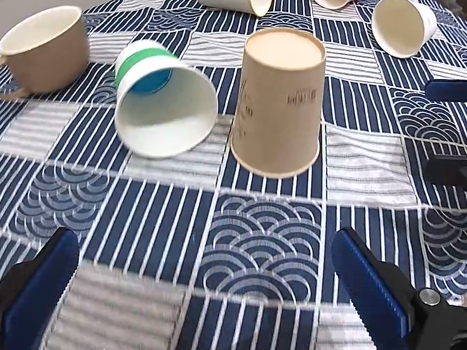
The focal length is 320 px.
Vertical direction of the beige mug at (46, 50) from the tan paper cup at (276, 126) in the frame: up
If the robot picked up the tan paper cup, it would carry it to the beige mug by moving it to the left in the frame.
